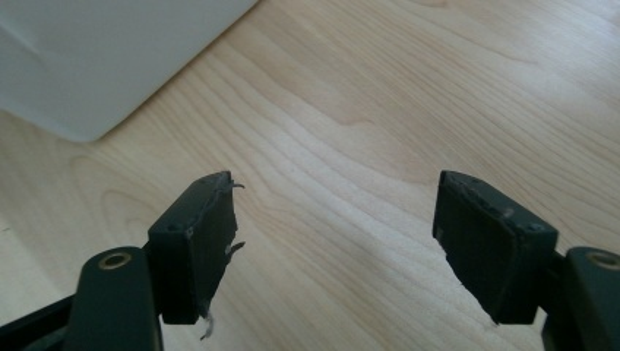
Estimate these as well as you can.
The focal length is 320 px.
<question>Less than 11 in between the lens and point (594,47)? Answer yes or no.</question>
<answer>Yes</answer>
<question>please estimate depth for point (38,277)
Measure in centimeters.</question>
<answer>About 15.8 cm</answer>
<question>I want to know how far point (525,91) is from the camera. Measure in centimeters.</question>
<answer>About 18.2 cm</answer>
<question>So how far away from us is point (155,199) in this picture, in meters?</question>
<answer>About 0.168 m</answer>
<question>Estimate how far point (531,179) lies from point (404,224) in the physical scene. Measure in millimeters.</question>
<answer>About 73 mm</answer>
